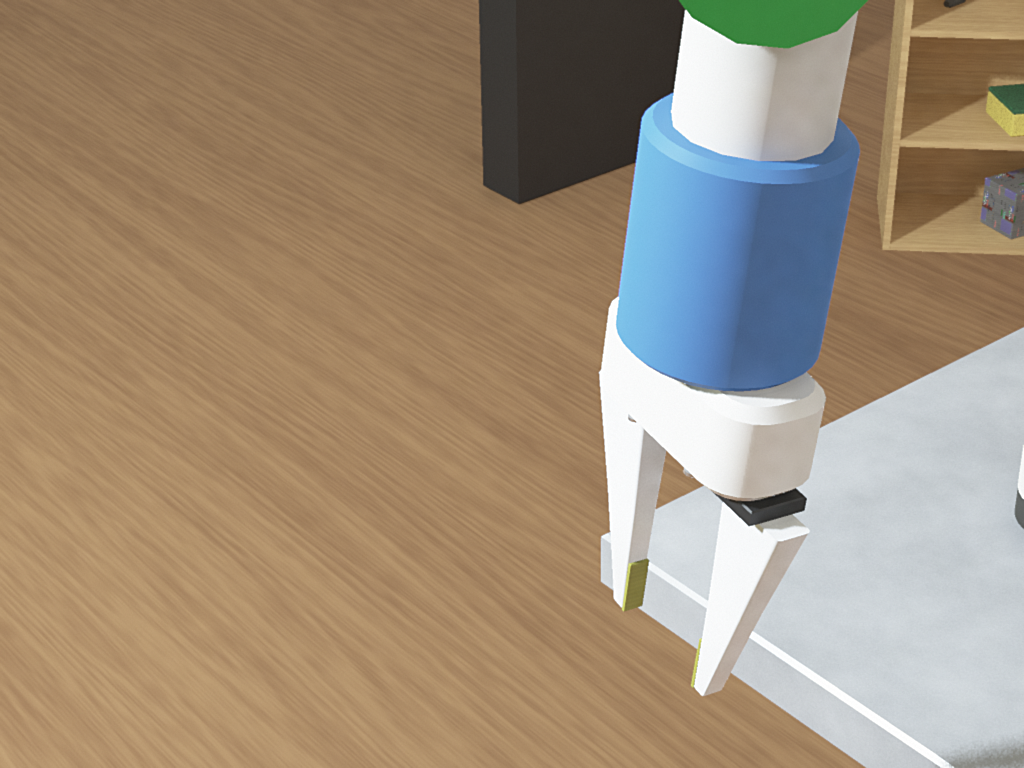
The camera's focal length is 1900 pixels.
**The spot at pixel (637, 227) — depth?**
Approximately 22.8 inches.

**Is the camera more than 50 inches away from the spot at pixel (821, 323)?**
No.

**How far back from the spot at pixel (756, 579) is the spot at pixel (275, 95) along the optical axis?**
Approximately 96.1 inches.

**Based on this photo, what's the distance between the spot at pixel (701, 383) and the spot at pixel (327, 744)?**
Approximately 47.4 inches.

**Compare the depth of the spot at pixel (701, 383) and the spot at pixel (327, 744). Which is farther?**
The spot at pixel (327, 744).

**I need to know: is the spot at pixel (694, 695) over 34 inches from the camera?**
Yes.

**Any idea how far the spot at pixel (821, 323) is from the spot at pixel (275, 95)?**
Approximately 100.2 inches.

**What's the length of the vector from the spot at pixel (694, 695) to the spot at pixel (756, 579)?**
Approximately 46.8 inches.

